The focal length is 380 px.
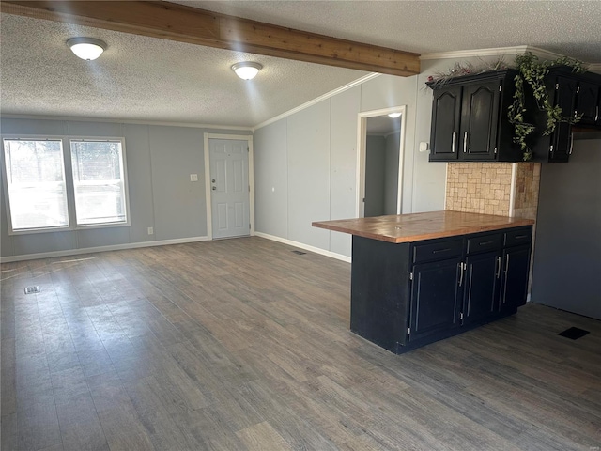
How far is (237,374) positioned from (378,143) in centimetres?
700

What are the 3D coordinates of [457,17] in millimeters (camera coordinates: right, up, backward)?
(1188, 1571, -2867)

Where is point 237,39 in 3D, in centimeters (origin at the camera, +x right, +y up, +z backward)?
(-50, 148, -302)

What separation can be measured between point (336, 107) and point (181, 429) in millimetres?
4693

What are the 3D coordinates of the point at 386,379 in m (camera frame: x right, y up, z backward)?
(0.57, -1.02, -2.52)

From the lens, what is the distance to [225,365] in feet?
8.86

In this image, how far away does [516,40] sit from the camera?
3.31 meters

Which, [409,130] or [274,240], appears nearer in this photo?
[409,130]

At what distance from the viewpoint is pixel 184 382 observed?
249cm

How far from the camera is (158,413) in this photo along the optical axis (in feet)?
7.12

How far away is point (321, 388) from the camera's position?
7.92ft

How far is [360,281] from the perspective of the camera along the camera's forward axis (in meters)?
3.11

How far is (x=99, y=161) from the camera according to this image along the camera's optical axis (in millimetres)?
6457

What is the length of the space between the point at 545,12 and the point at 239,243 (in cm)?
570

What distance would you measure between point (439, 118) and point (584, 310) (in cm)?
230

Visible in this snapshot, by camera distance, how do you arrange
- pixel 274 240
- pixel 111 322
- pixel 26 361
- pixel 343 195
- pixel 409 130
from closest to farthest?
pixel 26 361
pixel 111 322
pixel 409 130
pixel 343 195
pixel 274 240

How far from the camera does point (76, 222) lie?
6336 mm

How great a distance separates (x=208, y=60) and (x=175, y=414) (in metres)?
3.25

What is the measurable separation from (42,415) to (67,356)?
2.49 feet

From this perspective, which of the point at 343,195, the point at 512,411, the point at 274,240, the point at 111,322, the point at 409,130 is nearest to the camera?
the point at 512,411

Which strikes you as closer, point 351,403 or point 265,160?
point 351,403

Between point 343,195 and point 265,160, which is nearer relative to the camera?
point 343,195

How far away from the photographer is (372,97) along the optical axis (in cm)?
500
